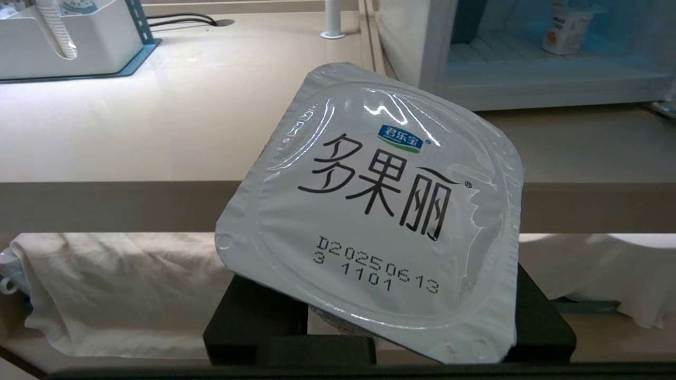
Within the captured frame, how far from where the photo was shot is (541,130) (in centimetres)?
45.8

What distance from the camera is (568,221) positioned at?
429 millimetres

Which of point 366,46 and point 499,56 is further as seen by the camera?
point 366,46

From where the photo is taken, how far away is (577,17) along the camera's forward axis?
1.549 feet

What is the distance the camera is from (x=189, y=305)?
0.74 metres

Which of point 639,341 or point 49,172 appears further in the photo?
point 639,341

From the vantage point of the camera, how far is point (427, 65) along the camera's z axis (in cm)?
42.2

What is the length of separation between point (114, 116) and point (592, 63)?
70.2 centimetres

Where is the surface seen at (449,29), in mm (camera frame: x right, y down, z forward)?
(127, -187, 393)

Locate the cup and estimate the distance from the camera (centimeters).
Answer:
(567, 27), 47.7 centimeters

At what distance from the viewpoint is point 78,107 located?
540 millimetres

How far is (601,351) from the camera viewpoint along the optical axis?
729 mm

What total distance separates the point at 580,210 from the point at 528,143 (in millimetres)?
101

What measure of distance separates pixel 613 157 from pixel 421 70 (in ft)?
0.84

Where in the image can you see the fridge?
(417, 47)

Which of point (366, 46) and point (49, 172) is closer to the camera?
point (49, 172)

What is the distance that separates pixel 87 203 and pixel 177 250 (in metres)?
0.31

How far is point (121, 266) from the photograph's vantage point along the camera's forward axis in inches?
28.77

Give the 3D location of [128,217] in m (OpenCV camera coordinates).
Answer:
(-0.274, 0.034, 0.444)
